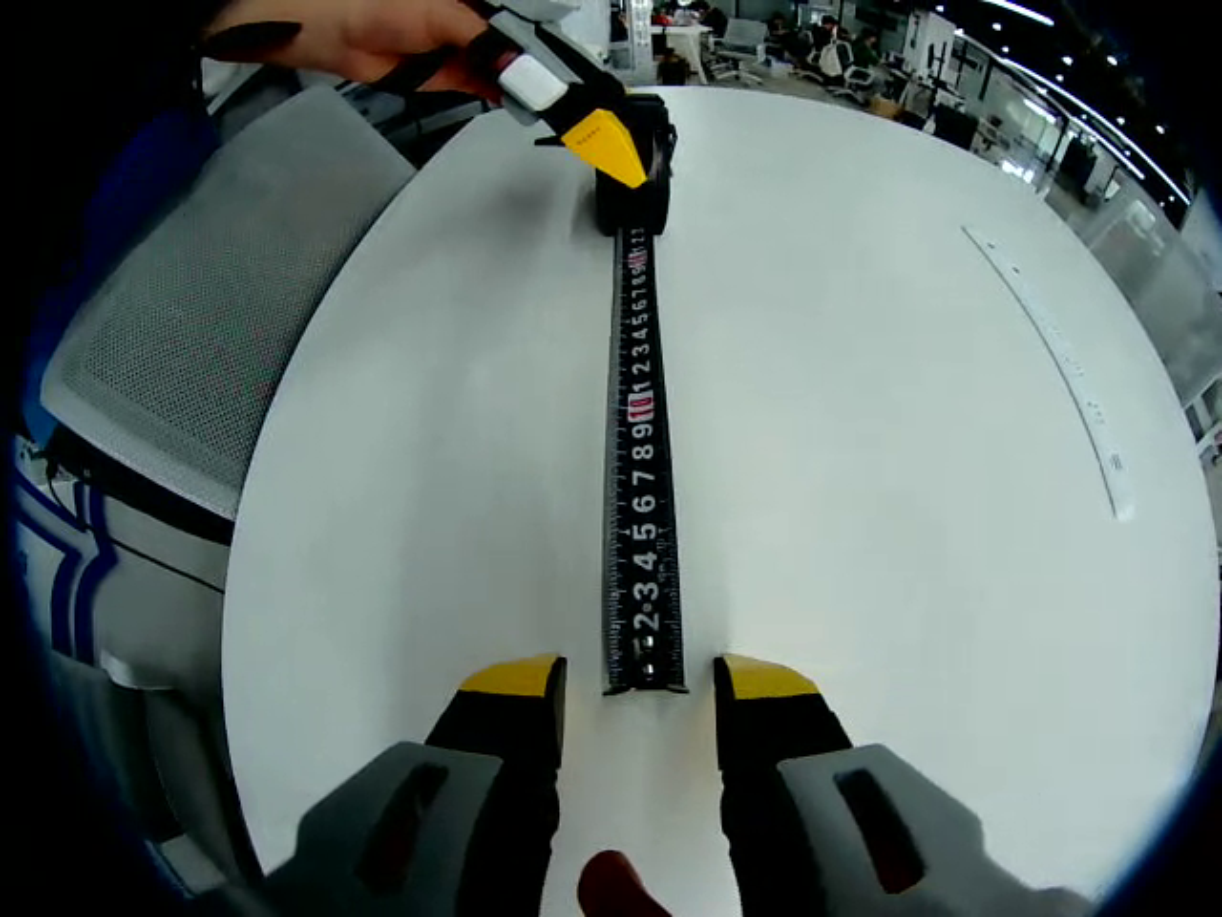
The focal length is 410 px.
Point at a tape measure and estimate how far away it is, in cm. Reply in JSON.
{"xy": [642, 621], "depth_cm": 12.0}
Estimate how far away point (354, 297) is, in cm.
23.3
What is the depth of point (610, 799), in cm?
10.8
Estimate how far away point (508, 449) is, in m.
0.167
